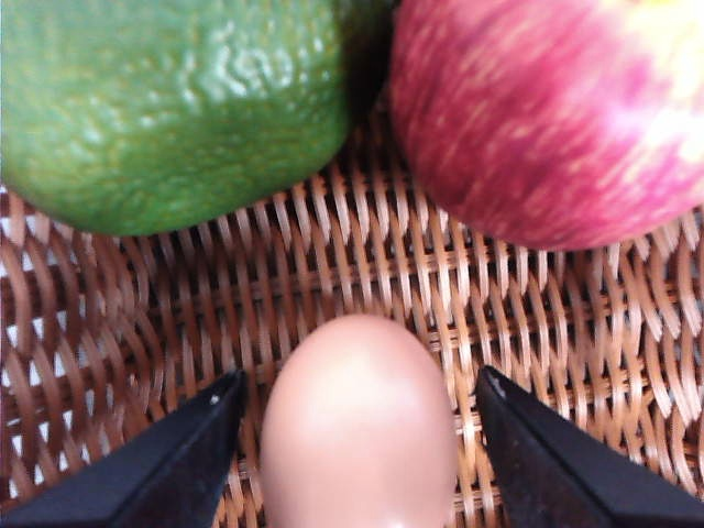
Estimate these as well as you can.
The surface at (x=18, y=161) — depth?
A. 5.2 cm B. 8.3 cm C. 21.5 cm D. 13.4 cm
B.
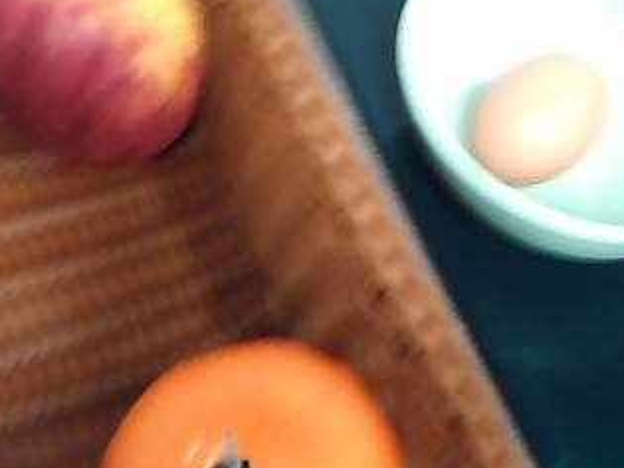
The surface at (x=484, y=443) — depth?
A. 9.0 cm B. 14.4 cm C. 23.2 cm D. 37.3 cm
C.
